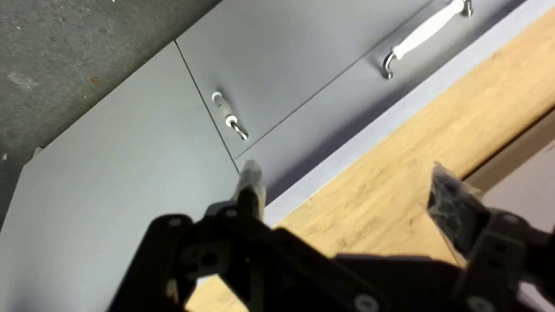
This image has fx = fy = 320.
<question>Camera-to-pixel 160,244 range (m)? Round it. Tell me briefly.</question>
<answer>0.10 m, roughly.</answer>
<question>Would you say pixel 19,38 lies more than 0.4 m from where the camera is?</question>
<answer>Yes.</answer>
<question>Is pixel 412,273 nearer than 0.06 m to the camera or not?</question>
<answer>No.</answer>
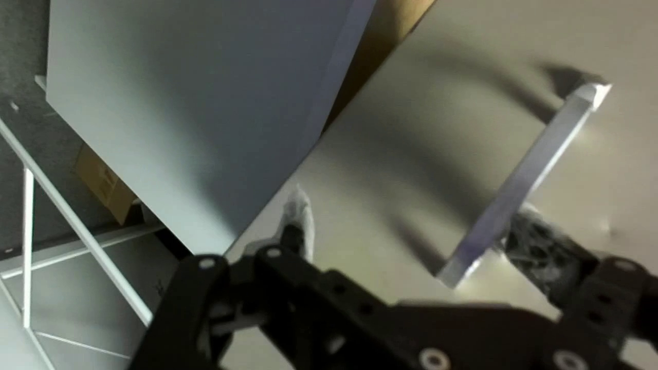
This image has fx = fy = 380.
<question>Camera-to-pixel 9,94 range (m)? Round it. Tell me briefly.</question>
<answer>0.97 m, roughly.</answer>
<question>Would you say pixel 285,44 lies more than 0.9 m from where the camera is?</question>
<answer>No.</answer>
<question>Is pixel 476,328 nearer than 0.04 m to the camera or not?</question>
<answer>No.</answer>
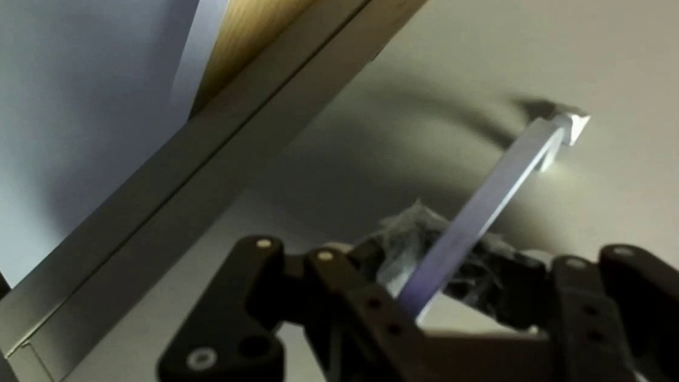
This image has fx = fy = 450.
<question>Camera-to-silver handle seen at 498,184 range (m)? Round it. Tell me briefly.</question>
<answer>0.13 m, roughly.</answer>
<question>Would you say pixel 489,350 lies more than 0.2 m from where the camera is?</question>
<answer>No.</answer>
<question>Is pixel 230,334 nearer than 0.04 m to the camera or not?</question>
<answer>No.</answer>
